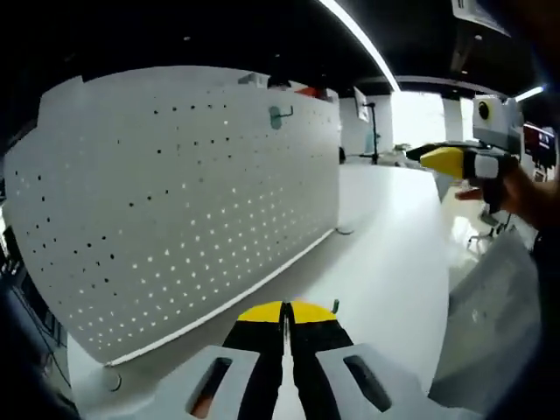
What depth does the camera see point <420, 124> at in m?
I'd estimate 3.642 m.
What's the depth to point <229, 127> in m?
I'd estimate 0.246 m.
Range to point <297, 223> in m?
Estimated at 0.414 m.
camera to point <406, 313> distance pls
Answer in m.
About 0.240 m from the camera.
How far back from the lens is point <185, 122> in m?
About 0.196 m.
